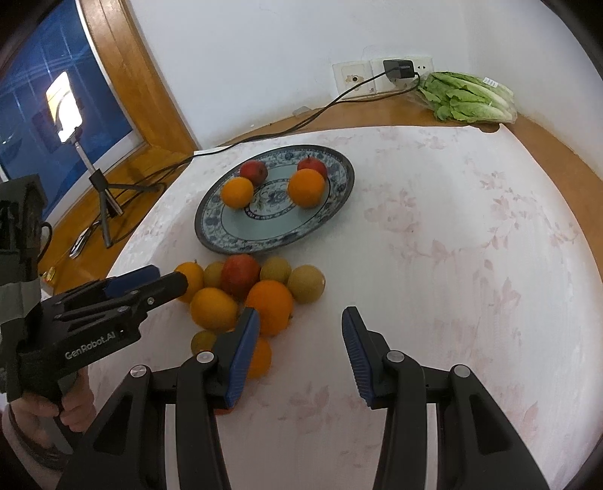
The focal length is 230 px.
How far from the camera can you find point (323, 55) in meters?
0.35

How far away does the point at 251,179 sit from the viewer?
25.0cm

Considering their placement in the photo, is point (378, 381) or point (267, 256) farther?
point (267, 256)

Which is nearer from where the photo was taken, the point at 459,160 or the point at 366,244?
the point at 366,244

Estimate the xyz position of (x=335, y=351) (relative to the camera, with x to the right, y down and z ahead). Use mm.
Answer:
(21, 62, 136)

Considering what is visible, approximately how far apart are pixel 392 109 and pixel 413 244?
1.077 feet

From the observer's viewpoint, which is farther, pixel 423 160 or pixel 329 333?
pixel 423 160

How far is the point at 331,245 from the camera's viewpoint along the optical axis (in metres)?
0.19

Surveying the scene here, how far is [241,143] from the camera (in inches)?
15.70

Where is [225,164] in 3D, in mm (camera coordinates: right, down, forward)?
(-128, -147, 353)

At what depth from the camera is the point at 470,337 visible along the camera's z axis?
0.11 m

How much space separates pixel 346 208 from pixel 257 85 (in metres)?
0.36

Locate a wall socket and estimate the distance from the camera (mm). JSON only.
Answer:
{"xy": [378, 86], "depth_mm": 404}

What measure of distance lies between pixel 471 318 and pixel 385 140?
0.25m

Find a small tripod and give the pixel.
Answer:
(104, 204)

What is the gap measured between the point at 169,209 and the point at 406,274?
33.2cm

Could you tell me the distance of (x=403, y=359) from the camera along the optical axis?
0.07m

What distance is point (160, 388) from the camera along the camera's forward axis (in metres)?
0.06

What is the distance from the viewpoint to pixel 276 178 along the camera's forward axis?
0.27 meters
